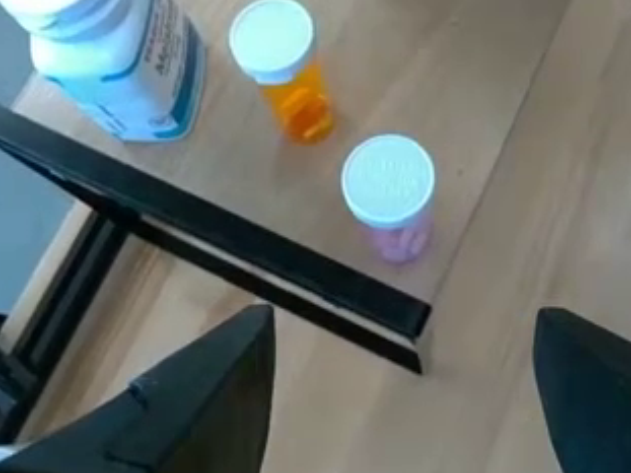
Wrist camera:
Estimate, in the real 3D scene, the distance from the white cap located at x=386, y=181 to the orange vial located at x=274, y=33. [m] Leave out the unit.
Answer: 0.06
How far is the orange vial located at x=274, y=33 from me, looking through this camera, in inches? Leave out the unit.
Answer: 8
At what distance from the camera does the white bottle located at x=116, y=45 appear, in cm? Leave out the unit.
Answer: 21
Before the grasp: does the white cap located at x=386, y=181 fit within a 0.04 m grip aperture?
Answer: yes
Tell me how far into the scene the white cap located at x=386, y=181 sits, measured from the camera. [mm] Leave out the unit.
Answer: 185
